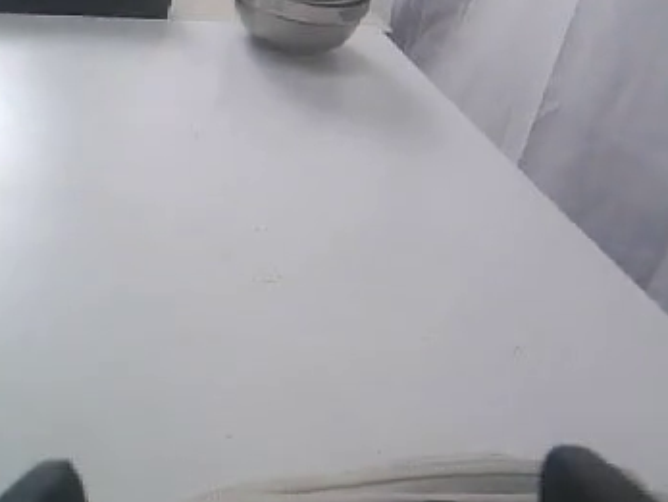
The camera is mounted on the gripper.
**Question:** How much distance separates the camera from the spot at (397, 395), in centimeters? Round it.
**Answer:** 59 centimeters

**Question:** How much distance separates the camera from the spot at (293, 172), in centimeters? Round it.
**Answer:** 78 centimeters

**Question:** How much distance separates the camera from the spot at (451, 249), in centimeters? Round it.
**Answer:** 74 centimeters

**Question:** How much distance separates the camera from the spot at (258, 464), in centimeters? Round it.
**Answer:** 51 centimeters

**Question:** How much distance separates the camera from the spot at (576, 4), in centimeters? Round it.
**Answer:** 94 centimeters

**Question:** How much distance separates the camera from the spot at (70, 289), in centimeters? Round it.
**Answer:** 60 centimeters

